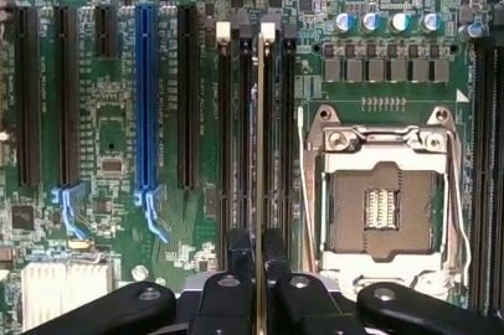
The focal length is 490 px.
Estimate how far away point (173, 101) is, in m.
0.244
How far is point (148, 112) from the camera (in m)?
0.239
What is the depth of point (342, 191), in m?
0.239
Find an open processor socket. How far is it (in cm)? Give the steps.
Pixel: (384, 205)
Edges: (308, 202), (459, 202)
Apparent size = 459 − 308 = 151 px
True size ≈ 7.4 cm
Depth = focal length × true size ÷ apparent size = 490 × 7.4 ÷ 151 = 24.0 cm
